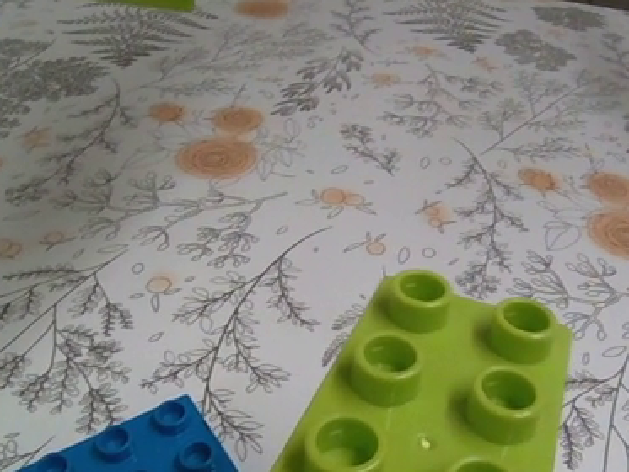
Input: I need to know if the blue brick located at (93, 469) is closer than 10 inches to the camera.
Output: Yep
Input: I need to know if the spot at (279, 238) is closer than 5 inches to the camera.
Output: Nope
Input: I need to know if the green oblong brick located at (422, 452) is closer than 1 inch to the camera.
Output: Nope
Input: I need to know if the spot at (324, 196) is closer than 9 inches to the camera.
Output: Nope
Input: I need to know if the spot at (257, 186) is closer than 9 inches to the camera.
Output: Nope
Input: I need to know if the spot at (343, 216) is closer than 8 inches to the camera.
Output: Nope
